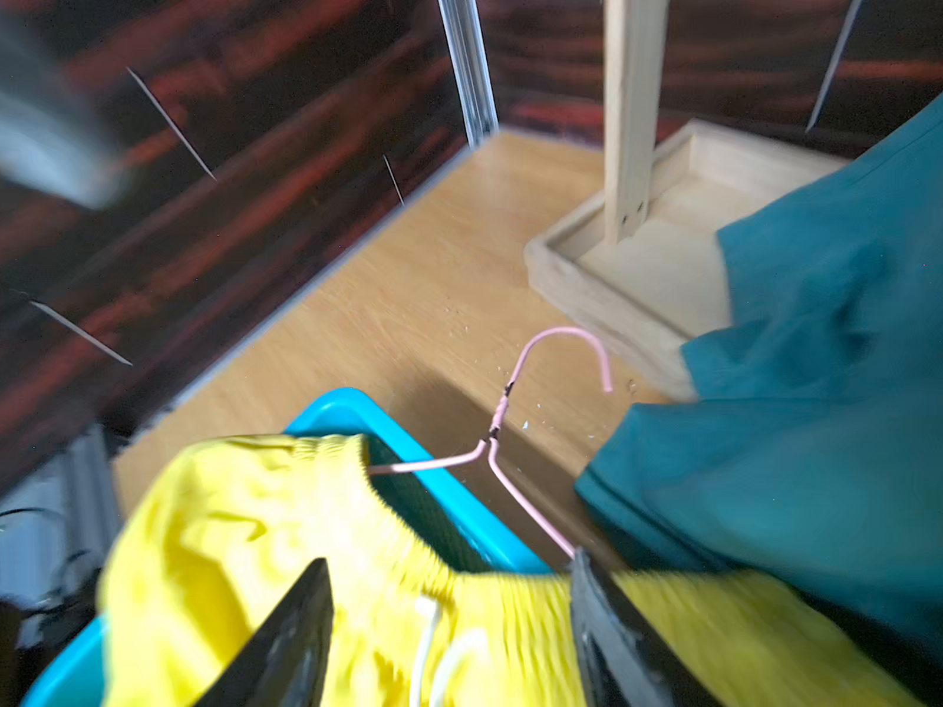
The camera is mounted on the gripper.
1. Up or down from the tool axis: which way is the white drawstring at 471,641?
Down
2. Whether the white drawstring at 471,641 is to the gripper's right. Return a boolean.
True
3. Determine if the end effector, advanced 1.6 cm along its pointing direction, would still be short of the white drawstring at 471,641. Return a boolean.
True
